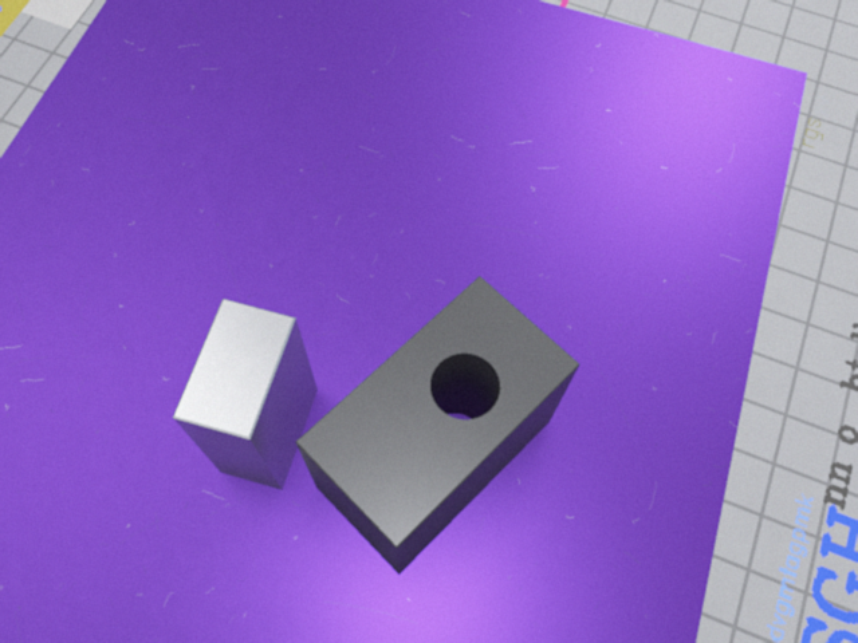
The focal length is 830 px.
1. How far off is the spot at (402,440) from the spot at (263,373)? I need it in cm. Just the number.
5.7
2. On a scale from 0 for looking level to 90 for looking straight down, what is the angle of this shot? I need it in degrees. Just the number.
66
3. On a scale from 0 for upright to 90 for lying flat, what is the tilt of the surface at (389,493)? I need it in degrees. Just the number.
90
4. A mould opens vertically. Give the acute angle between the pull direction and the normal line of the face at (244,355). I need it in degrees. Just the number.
0
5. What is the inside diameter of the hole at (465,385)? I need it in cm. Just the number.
2.7
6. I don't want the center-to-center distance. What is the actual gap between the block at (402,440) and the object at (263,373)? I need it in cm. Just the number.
1.4
